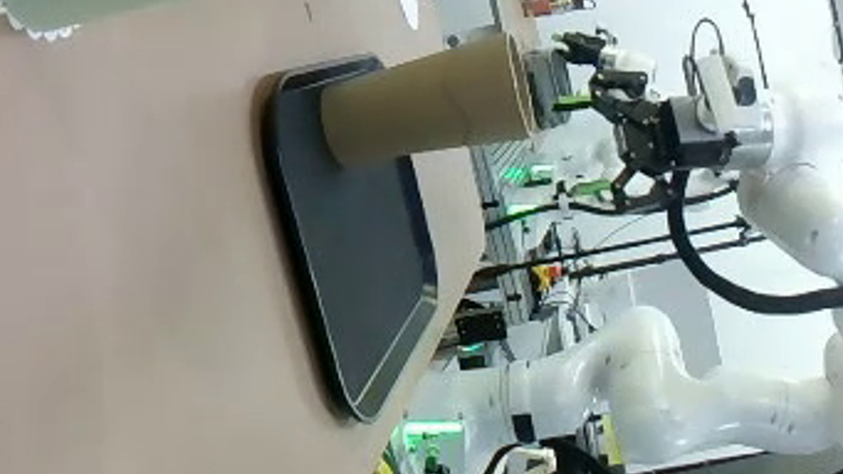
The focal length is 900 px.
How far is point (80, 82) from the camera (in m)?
0.391
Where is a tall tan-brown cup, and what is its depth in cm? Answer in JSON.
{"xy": [453, 97], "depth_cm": 64.7}
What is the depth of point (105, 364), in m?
0.371
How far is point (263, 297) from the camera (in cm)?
55.6
